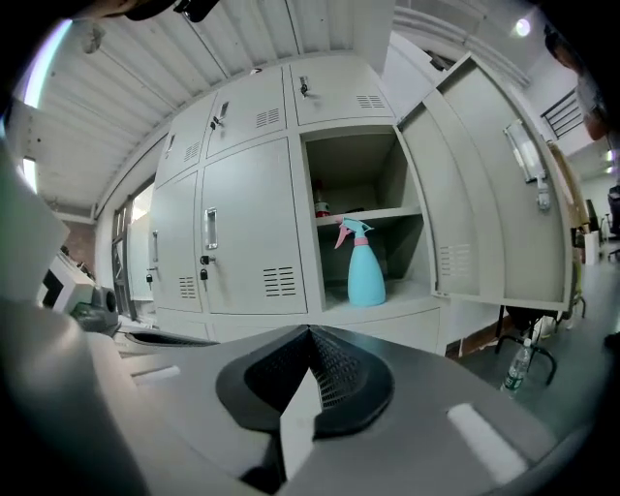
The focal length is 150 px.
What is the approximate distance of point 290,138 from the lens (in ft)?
1.00

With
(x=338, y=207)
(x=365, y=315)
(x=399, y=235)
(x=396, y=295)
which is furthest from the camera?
(x=338, y=207)

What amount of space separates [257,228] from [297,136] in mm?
243

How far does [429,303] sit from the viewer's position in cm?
24.7

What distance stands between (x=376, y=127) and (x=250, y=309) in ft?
1.74

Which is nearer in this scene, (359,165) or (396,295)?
(396,295)

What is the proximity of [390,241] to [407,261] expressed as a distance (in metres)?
0.14

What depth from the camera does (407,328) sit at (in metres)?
0.25

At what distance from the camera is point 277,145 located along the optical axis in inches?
12.11

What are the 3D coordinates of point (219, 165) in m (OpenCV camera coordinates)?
(-0.249, -0.232, 0.332)

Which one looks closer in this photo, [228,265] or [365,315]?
[365,315]

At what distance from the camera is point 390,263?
1.898 feet

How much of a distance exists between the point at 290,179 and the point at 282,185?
0.02 meters

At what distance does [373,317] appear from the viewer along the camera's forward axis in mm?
264

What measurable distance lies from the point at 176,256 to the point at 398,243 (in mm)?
731

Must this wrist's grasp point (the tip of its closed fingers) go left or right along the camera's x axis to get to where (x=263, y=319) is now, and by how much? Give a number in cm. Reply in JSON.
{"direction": "left", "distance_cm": 9.7}

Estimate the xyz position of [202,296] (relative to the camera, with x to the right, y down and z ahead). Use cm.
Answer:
(-28.1, 12.4, 32.3)

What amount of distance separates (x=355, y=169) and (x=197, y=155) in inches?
21.68

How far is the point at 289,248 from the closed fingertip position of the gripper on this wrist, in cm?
20.0

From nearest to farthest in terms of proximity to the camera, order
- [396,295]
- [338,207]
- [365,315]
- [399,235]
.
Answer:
[365,315] → [396,295] → [399,235] → [338,207]

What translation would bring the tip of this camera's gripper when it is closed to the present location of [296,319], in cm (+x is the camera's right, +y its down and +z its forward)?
(-2.1, 9.1, 18.0)

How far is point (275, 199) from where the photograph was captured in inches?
11.94

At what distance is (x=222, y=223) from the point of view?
321 millimetres

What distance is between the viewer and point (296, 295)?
0.949ft

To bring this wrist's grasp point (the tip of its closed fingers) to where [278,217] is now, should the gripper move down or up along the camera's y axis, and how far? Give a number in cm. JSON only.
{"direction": "up", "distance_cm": 12.1}

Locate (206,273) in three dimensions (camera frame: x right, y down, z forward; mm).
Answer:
(-237, 55, 293)

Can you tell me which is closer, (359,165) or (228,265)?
(228,265)
